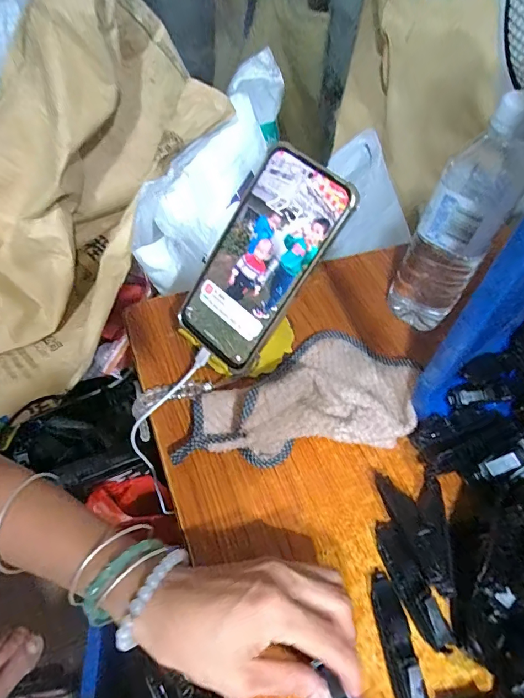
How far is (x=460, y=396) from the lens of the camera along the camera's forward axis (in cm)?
35.4

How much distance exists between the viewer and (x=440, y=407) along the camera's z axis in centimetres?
35.6

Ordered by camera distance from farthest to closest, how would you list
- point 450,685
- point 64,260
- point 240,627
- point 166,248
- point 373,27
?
point 373,27, point 64,260, point 166,248, point 450,685, point 240,627

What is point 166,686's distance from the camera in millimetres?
541

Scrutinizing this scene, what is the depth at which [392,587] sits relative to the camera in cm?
29.3

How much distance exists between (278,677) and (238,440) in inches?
6.01

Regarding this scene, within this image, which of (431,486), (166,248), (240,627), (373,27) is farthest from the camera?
(373,27)

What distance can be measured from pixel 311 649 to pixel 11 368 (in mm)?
642

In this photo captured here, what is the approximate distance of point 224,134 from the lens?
2.508 ft

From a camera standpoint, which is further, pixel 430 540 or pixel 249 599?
pixel 430 540

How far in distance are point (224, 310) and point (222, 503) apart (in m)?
0.151

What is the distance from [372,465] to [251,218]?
22.1 centimetres

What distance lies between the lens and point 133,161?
29.18 inches

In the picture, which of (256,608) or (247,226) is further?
(247,226)

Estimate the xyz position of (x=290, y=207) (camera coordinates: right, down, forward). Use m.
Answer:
(0.021, -0.106, 0.321)

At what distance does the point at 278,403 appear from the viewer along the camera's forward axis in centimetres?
33.4

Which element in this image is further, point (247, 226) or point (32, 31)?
point (32, 31)

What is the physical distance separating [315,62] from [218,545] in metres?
1.227

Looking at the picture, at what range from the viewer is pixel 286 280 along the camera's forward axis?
326mm

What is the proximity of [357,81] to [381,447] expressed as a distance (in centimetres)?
85.2

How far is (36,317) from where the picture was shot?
0.740 meters

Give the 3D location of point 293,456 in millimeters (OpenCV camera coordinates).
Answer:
(25, 88, 348)

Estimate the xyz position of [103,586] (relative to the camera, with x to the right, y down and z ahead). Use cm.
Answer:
(-9.0, 13.5, 24.3)
